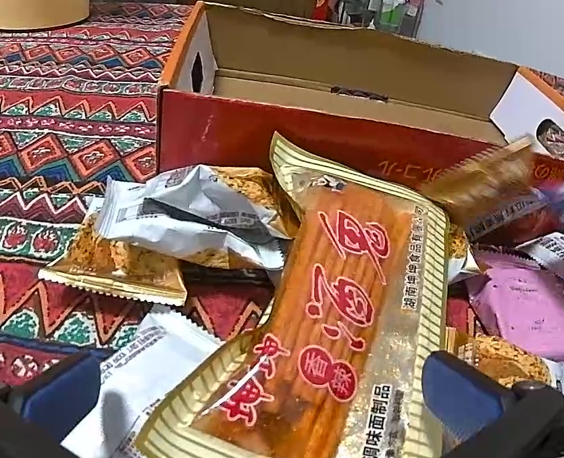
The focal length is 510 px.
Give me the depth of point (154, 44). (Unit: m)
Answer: ~0.505 m
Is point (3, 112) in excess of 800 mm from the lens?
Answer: no
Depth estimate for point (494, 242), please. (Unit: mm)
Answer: ~270 mm
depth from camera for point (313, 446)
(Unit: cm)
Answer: ~14.5 cm
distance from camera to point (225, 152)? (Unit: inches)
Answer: ~10.1 in
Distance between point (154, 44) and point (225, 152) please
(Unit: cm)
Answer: ~31.5 cm
